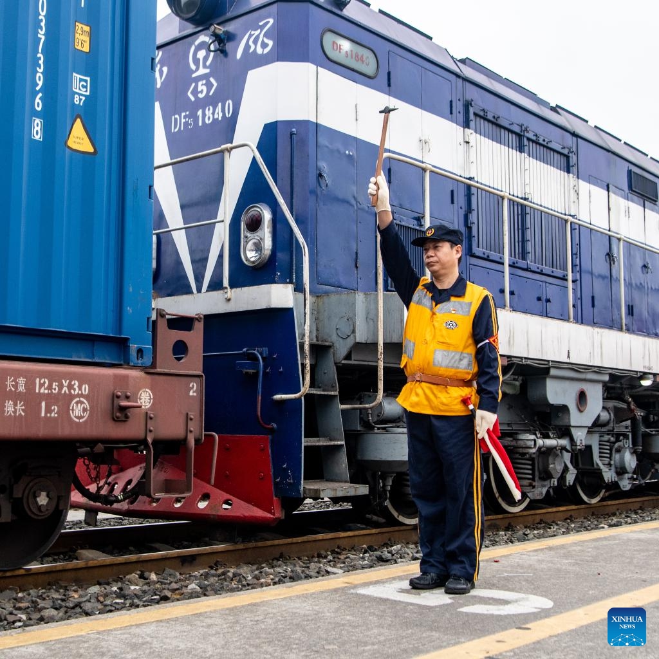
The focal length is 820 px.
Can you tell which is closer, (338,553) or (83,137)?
(83,137)

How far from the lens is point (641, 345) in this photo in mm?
7707

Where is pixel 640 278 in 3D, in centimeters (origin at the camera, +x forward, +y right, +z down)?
(938, 354, -58)

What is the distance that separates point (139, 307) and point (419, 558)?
215 cm

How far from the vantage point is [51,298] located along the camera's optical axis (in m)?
3.69

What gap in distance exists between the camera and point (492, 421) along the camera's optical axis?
3.47 m

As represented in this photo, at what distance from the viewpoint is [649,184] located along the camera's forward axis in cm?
987

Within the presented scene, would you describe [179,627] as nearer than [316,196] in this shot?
Yes

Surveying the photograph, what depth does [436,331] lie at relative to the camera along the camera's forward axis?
363 cm

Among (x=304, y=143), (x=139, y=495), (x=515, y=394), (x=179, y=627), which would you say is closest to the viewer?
(x=179, y=627)

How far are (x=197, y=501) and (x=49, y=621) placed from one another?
4.85 feet

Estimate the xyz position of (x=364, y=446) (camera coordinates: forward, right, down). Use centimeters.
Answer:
(519, 22, 74)

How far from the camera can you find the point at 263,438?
4.80 metres

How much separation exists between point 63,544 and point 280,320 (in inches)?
75.8

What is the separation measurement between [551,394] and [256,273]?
262 centimetres

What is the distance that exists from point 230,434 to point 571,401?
3.08m

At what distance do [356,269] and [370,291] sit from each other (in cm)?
23

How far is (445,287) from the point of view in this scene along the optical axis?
3.72m

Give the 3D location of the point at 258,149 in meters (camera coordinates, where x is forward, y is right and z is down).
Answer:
(5.62, -0.49, -1.23)

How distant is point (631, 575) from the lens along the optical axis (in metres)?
3.92

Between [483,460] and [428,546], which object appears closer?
[428,546]

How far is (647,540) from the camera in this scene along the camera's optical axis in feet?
16.6

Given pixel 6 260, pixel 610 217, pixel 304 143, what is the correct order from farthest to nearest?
pixel 610 217
pixel 304 143
pixel 6 260
